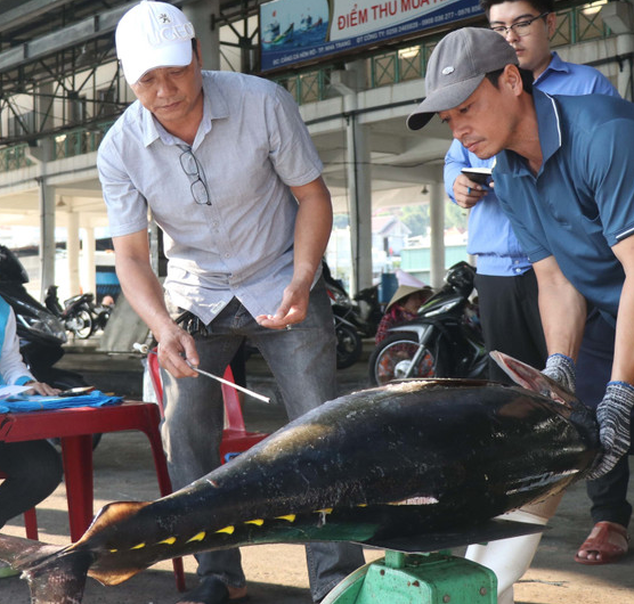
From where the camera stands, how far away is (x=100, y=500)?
4917 millimetres

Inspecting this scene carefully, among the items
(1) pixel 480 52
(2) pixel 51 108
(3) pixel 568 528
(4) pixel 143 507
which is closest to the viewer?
(4) pixel 143 507

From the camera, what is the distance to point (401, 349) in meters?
8.15

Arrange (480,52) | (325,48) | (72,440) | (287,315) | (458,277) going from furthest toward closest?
1. (325,48)
2. (458,277)
3. (72,440)
4. (287,315)
5. (480,52)

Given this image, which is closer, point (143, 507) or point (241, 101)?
point (143, 507)

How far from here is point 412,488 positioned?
1804mm

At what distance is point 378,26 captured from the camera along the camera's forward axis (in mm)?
10039

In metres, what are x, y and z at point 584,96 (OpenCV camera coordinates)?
(0.61, -0.47, 2.38)

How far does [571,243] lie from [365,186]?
1616 cm

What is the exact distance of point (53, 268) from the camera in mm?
28018

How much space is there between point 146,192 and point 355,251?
15.2m

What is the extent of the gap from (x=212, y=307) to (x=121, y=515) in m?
1.41

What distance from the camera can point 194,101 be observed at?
9.54 feet

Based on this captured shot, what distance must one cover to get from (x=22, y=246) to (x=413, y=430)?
4265 cm

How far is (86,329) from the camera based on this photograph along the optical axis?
21.5m

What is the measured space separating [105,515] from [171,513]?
4.1 inches

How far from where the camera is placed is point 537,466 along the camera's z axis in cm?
192

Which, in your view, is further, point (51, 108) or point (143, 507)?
point (51, 108)

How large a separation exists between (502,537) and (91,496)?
1.91 meters

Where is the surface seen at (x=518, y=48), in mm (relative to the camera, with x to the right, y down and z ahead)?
(620, -781, 3196)

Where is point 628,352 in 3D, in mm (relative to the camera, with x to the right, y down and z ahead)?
(665, 108, 2220)

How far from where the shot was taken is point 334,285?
37.8ft

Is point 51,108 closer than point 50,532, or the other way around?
point 50,532
